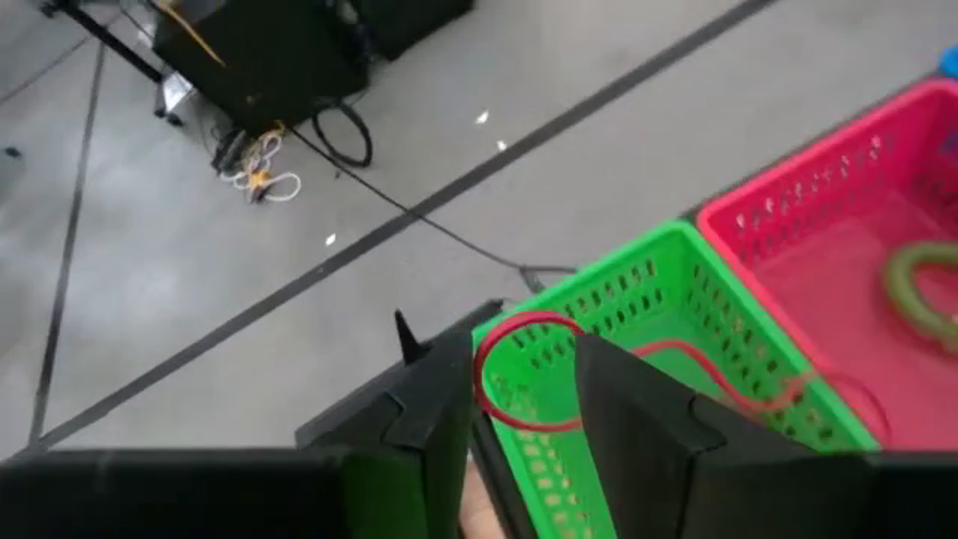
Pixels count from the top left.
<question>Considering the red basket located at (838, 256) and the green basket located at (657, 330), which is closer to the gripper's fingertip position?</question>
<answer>green basket</answer>
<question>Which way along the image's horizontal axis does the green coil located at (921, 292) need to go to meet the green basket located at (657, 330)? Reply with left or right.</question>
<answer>left</answer>
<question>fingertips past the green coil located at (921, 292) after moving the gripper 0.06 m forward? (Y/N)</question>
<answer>N</answer>
